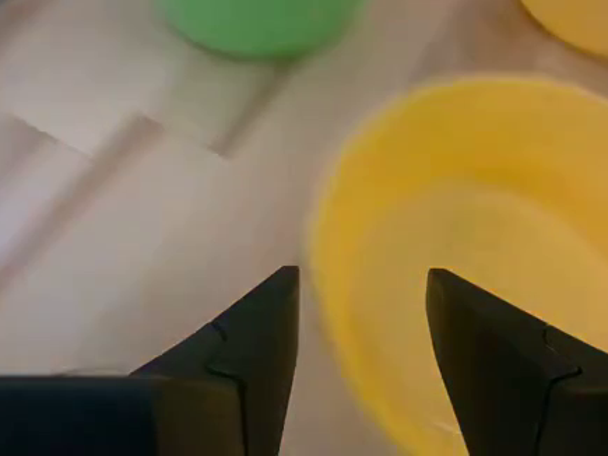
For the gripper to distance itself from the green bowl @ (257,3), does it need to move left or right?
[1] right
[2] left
1
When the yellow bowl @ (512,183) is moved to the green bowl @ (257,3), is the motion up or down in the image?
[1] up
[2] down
1
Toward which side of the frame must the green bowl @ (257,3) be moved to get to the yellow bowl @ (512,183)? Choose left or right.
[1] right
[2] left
1
